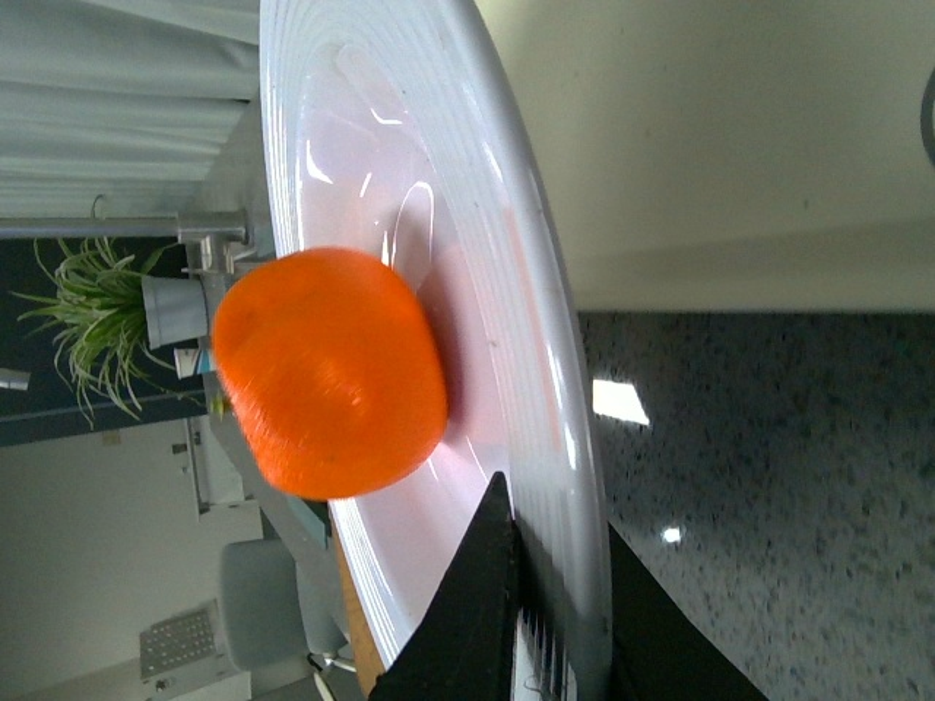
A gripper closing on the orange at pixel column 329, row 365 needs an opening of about 0.053 m.
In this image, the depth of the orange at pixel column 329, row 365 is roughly 0.141 m.
